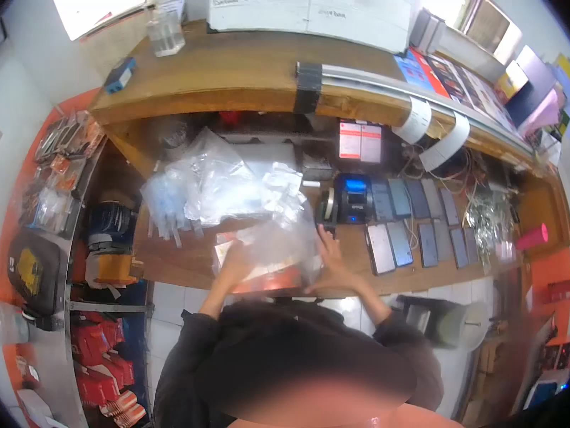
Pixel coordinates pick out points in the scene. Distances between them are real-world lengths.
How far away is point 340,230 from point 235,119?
0.527 meters

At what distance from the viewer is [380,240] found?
0.680m

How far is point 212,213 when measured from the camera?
0.670 m

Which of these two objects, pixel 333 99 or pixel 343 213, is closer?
pixel 333 99

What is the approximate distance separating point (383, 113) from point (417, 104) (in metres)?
0.093

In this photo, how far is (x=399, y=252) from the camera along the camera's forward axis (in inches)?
26.27

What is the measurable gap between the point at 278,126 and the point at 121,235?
123.7 cm

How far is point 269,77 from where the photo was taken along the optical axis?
367 millimetres

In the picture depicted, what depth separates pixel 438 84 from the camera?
434mm

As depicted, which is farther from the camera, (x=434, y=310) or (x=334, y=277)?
(x=434, y=310)

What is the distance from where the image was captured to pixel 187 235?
2.122 feet

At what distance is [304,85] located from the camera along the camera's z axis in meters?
0.364

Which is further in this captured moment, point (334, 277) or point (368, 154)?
point (368, 154)

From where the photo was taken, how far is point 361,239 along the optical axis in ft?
2.257

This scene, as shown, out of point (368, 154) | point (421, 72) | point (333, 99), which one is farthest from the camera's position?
point (368, 154)

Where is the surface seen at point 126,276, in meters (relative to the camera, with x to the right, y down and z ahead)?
(-1.050, 0.425, 1.142)

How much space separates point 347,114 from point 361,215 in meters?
0.347

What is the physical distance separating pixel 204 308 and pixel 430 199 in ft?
2.883

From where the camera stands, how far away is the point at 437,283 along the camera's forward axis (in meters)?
0.664

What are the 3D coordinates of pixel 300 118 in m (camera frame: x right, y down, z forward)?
(0.056, -0.343, 0.739)

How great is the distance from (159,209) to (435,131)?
851 mm

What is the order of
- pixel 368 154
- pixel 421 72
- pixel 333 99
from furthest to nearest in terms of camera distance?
pixel 368 154, pixel 421 72, pixel 333 99

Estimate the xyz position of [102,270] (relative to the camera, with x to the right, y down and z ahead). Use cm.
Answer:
(-122.7, 39.6, 106.7)
